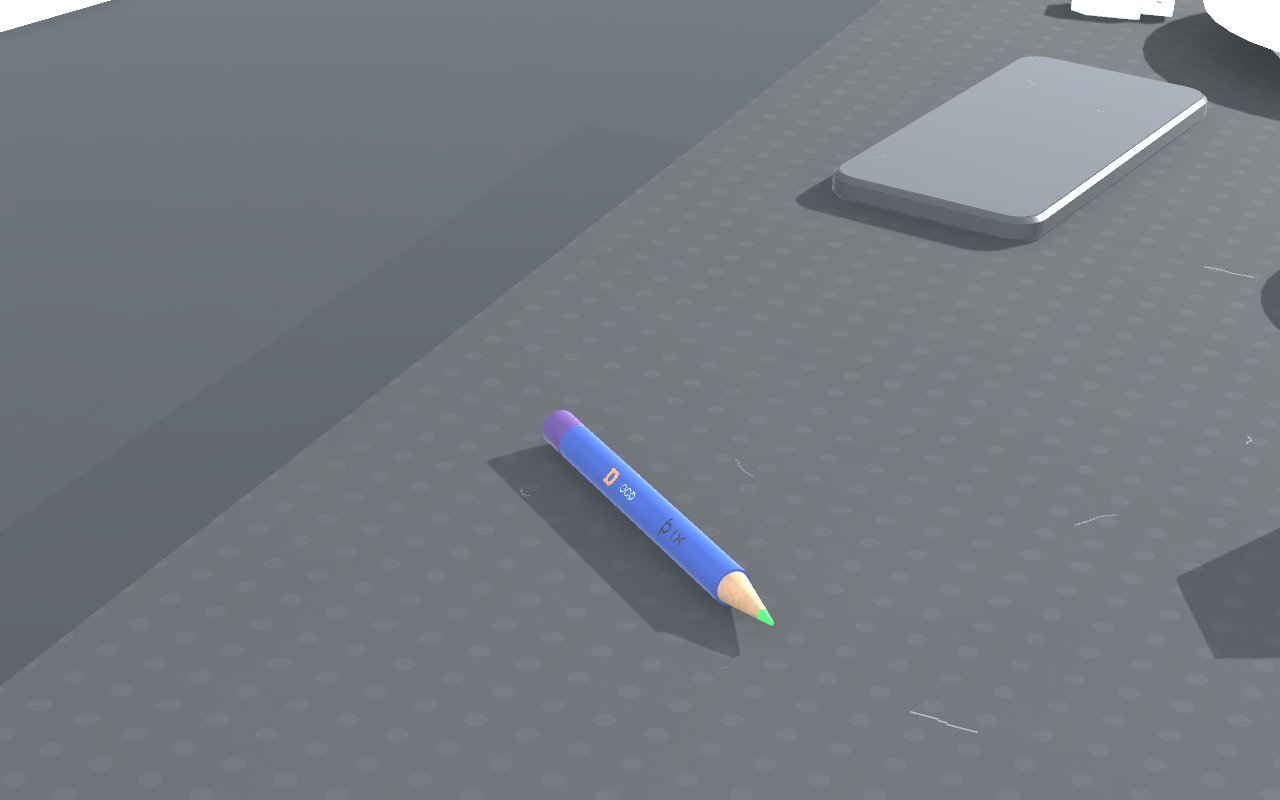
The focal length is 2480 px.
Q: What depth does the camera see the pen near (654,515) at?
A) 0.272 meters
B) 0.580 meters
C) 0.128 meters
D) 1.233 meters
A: B)
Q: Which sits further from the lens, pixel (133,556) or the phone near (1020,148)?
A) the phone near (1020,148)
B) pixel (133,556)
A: B)
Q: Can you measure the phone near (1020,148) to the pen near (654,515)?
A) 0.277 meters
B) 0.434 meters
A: A)
